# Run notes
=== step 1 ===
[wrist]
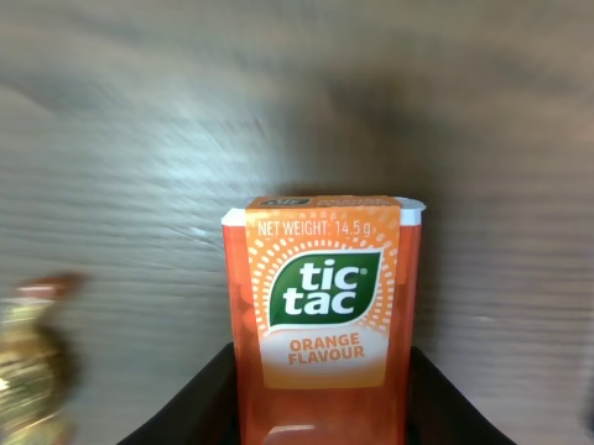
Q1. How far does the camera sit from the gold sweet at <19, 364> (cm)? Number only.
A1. 11.7

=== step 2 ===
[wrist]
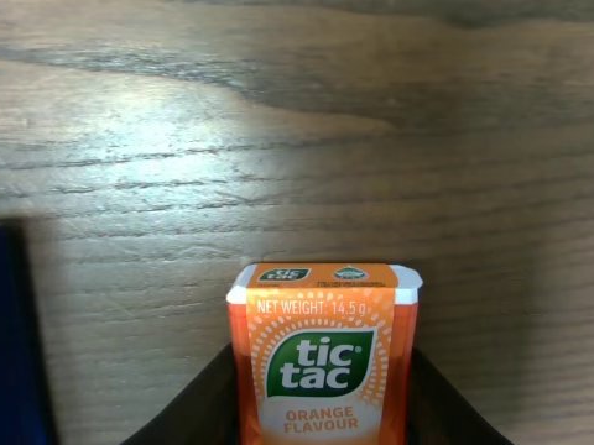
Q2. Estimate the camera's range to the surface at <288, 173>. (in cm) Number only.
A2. 9.0

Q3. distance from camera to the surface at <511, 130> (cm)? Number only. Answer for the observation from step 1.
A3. 11.0

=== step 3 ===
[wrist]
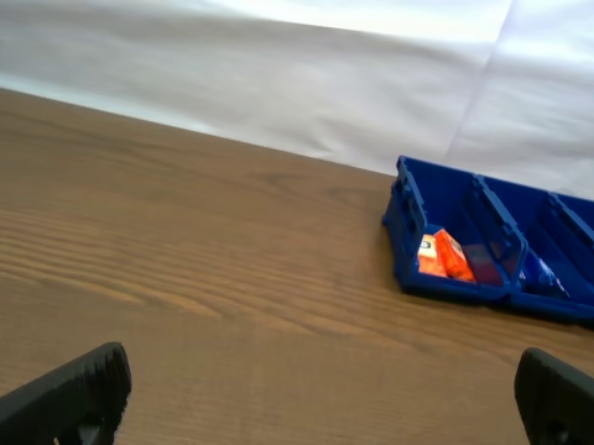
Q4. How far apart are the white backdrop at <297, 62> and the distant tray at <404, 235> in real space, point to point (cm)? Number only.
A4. 29.1

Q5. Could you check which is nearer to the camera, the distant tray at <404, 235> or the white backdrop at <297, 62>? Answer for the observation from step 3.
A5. distant tray

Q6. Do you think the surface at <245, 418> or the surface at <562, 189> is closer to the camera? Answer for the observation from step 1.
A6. surface at <245, 418>

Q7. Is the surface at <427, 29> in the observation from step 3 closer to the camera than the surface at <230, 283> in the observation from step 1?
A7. No.

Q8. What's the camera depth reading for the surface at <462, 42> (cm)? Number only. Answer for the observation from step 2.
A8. 8.5

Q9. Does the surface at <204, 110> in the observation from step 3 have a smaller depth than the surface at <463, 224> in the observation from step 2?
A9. No.

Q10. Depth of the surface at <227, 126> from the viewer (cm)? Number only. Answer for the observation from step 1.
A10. 11.2

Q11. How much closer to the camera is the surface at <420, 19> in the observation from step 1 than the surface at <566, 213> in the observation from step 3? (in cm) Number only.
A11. 32.8

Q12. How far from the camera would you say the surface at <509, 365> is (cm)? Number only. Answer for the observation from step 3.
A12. 33.5

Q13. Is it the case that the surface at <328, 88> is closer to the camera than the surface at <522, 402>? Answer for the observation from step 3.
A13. No.

